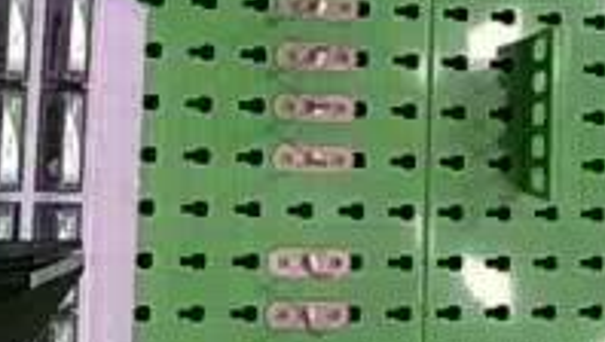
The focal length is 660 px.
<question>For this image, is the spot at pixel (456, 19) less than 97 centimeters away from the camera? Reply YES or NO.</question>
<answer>YES</answer>
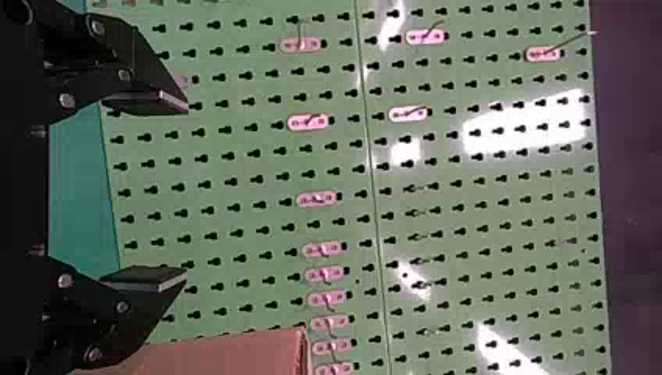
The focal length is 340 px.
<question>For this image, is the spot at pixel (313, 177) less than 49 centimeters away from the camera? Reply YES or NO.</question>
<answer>NO</answer>
